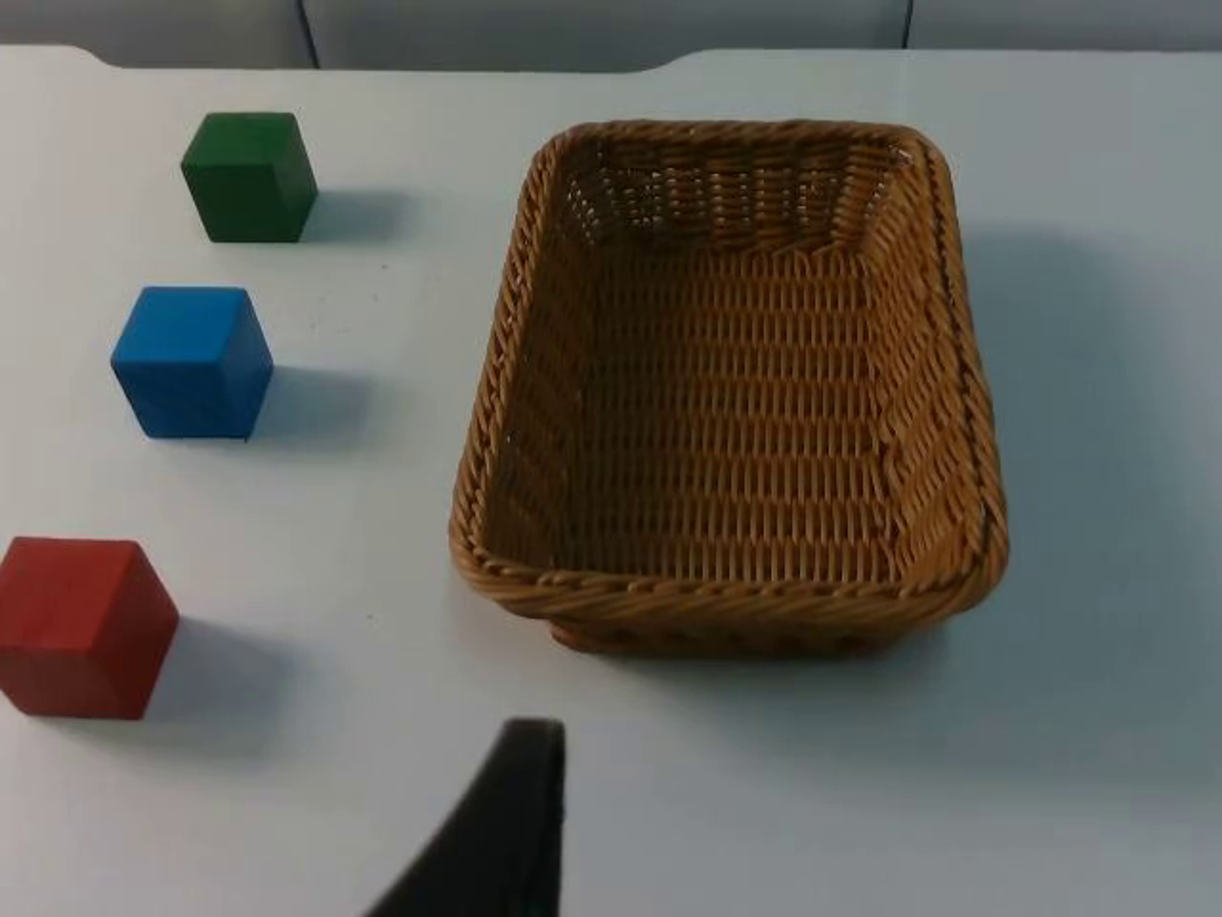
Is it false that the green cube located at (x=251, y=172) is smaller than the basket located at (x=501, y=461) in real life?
no
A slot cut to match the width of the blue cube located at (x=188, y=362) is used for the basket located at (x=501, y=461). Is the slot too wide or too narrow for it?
too narrow
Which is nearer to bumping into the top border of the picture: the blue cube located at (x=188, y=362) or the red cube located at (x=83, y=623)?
the blue cube
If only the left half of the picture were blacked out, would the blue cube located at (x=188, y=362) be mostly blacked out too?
yes
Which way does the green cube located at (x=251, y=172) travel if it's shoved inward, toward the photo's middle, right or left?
right
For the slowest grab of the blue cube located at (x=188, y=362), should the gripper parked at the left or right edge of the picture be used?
right
